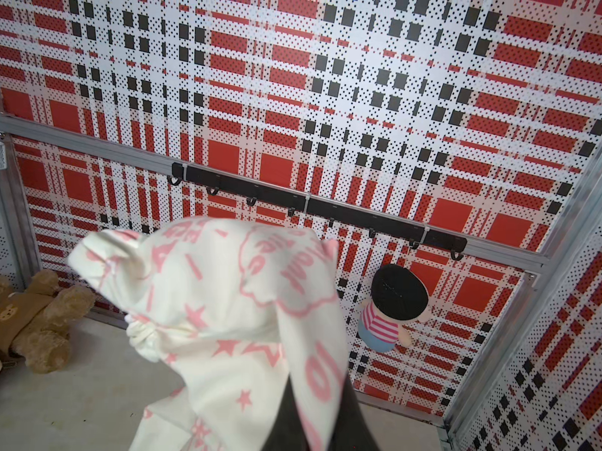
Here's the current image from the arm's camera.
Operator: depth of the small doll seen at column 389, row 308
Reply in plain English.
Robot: The scene depth at the small doll seen at column 389, row 308 is 0.484m.
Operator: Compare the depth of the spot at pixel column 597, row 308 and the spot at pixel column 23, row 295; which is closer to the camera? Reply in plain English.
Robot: Of the spot at pixel column 597, row 308 and the spot at pixel column 23, row 295, the shallower in depth is the spot at pixel column 597, row 308.
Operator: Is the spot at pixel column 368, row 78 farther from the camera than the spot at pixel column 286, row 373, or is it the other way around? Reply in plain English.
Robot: Checking the spot at pixel column 368, row 78 against the spot at pixel column 286, row 373, the farther from the camera turns out to be the spot at pixel column 368, row 78.
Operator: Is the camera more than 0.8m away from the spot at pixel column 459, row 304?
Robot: nope
